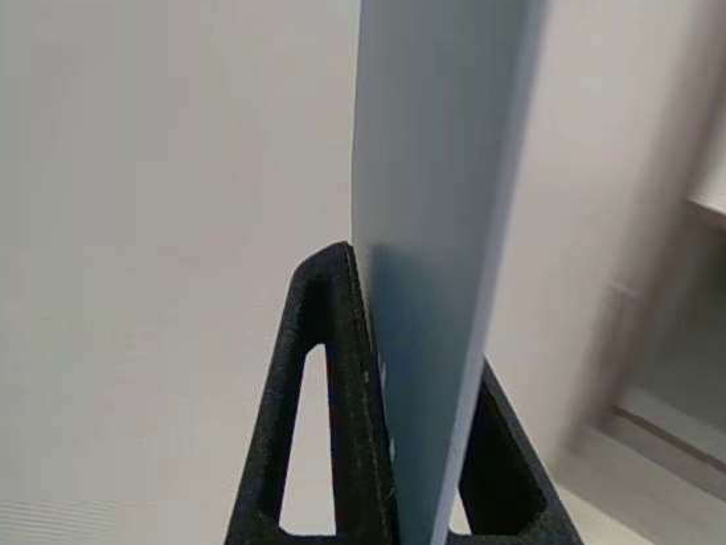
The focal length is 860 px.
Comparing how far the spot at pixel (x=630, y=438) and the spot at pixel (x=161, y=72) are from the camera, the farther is the spot at pixel (x=630, y=438).
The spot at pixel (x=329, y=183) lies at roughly 12.0 inches from the camera.
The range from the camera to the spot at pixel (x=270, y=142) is 10.3 inches.
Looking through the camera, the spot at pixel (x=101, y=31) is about 7.4 inches away.
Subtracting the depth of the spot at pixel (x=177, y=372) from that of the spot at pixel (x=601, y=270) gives 24.2 inches.
